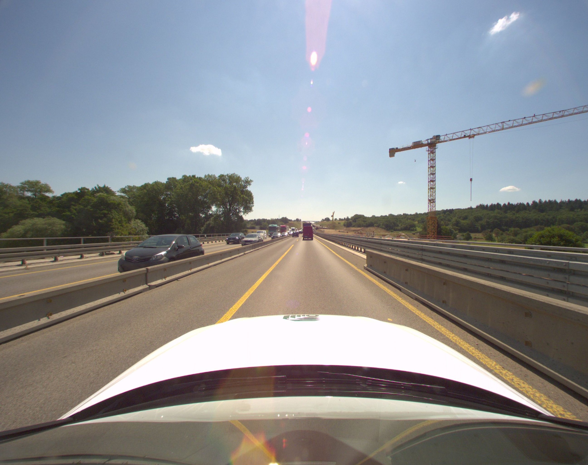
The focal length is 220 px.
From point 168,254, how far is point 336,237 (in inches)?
866

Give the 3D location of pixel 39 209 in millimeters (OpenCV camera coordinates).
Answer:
(-85167, -7139, 72420)

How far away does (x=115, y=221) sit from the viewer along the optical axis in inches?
2208

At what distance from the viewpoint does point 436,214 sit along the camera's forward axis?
7617cm

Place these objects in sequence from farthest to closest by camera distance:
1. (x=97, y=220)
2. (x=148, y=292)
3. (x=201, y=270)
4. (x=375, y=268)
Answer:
(x=97, y=220) → (x=201, y=270) → (x=375, y=268) → (x=148, y=292)

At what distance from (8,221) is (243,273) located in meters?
112

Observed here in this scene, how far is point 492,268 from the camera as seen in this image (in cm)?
454

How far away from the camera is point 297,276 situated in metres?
7.77

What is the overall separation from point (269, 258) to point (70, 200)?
82.5m

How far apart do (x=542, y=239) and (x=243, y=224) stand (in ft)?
240

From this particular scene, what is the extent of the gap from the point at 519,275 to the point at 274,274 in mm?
6539

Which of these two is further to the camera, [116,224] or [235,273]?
[116,224]

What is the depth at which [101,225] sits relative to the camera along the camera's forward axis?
184ft

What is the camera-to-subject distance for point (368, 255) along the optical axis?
8.99 m

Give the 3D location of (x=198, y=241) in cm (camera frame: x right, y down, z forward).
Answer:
(-498, 53, 1096)

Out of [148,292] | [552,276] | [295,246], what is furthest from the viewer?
[295,246]

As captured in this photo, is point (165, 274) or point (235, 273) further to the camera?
point (235, 273)

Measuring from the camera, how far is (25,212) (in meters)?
68.8

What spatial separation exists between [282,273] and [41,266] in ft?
38.2

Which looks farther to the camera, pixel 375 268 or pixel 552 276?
pixel 375 268

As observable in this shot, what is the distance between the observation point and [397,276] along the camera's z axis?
6.13 m

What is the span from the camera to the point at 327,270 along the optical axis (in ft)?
29.4

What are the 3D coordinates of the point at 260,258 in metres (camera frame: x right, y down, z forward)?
(-2.27, 1.60, 13.23)
